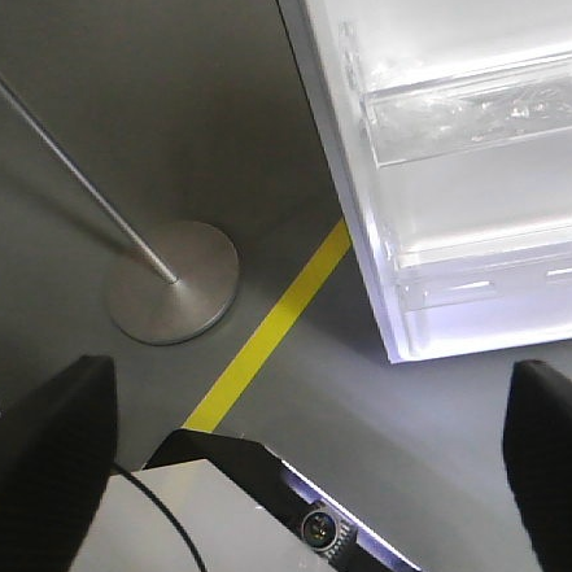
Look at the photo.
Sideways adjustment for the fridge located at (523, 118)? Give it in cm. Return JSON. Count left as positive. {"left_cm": -15.4}
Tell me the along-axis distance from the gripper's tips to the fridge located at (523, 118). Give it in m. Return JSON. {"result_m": 0.364}
